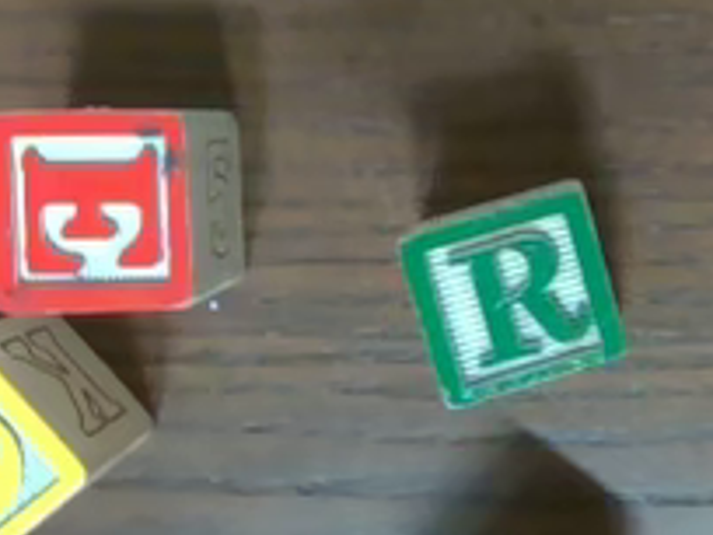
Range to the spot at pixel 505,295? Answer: 17.7 cm
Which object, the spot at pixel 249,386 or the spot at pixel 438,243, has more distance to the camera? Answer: the spot at pixel 249,386
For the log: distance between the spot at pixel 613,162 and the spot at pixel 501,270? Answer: 3.9 cm
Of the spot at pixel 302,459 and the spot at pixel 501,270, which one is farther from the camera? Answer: the spot at pixel 302,459
